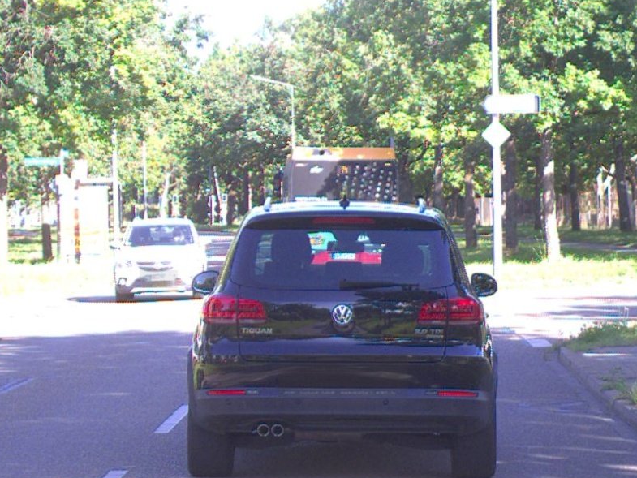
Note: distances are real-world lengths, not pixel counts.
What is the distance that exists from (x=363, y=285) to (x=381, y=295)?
126 mm

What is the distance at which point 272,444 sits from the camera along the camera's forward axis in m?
16.0

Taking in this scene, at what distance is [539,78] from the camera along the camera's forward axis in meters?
59.8

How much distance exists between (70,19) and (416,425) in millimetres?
51302

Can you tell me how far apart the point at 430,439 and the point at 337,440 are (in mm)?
528

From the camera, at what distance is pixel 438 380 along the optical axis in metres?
15.5

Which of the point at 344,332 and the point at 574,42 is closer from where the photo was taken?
the point at 344,332

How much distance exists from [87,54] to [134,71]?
7.84 ft

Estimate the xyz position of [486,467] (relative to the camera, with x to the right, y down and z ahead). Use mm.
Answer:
(964, 1304, 15948)

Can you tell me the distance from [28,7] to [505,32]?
1247 cm

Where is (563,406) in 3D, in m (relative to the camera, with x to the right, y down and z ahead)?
(2.03, 1.38, 23.06)

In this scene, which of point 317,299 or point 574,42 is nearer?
point 317,299

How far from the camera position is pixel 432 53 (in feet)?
241

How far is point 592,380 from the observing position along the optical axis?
86.6ft

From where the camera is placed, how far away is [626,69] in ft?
202

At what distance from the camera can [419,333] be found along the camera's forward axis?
15495mm

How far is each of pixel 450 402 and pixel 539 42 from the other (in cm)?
4515

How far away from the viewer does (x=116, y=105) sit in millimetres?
67989

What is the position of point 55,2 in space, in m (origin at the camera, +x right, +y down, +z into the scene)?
(-6.46, -5.78, 68.74)

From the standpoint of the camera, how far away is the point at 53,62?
65.0 meters
